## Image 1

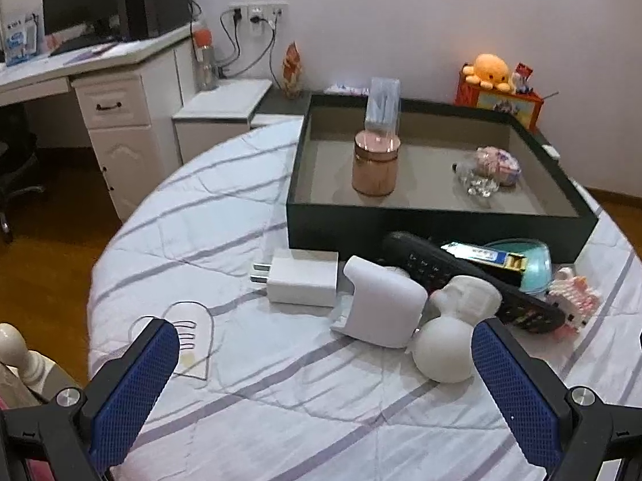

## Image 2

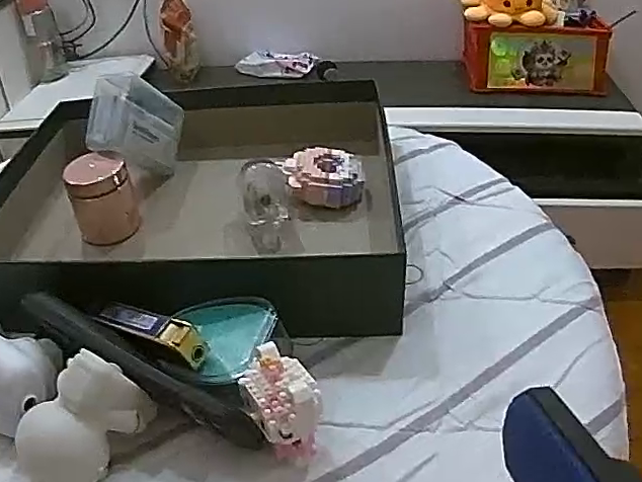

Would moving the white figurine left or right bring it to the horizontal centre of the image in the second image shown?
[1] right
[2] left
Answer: [1] right
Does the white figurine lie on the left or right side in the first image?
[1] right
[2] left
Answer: [1] right
